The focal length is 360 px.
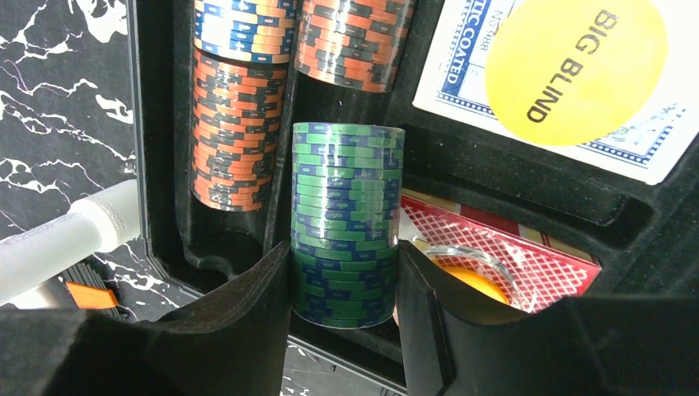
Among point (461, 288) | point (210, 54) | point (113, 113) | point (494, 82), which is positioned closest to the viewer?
point (461, 288)

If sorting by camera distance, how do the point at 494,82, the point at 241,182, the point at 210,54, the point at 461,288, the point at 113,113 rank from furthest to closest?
the point at 113,113
the point at 241,182
the point at 210,54
the point at 494,82
the point at 461,288

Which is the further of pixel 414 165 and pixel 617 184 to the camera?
pixel 414 165

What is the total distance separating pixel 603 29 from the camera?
0.327ft

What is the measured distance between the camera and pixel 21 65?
0.767 ft

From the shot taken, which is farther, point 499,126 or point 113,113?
point 113,113

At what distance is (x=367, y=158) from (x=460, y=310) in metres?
0.057

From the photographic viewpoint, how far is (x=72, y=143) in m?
0.249

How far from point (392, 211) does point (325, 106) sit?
0.068 m

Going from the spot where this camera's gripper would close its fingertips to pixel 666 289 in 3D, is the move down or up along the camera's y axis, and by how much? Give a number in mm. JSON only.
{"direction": "down", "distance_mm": 18}

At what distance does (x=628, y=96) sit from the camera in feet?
0.343

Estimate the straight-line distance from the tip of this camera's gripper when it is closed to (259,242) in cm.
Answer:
8.3

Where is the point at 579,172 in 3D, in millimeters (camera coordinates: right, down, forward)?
(87, -11, 135)

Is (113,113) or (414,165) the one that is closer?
(414,165)

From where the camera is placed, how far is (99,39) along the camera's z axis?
0.674 feet

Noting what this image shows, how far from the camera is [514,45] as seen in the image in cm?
10.9

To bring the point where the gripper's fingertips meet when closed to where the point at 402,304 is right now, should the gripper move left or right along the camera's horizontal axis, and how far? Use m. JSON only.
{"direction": "right", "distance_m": 0.021}

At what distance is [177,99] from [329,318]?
11.9 centimetres

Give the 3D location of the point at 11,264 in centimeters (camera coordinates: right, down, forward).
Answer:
(-15.3, 2.8, 15.9)

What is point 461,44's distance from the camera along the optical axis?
0.410ft

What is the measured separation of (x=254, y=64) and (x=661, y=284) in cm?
19.1

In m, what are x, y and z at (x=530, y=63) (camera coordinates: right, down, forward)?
(0.055, -0.043, 0.109)

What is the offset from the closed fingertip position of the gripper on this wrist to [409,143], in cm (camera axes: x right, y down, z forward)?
(2.9, -4.5, 1.4)

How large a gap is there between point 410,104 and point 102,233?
0.584ft

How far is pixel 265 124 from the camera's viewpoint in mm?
153

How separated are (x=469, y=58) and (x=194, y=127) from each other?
115 mm

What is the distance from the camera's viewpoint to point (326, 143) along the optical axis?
0.373 ft
